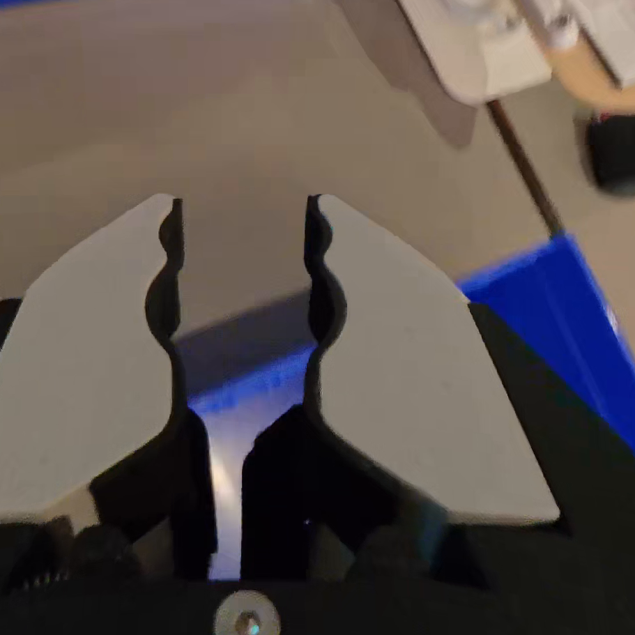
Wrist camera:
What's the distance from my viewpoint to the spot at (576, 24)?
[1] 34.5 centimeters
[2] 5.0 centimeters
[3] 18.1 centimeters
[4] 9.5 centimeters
1
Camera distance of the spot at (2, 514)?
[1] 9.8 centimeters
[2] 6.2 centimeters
2
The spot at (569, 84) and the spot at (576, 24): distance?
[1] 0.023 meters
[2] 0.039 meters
2
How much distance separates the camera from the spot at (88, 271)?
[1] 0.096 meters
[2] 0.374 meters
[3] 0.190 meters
1
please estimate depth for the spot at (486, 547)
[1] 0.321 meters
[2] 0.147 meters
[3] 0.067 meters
3
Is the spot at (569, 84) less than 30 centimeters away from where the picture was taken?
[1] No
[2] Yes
1
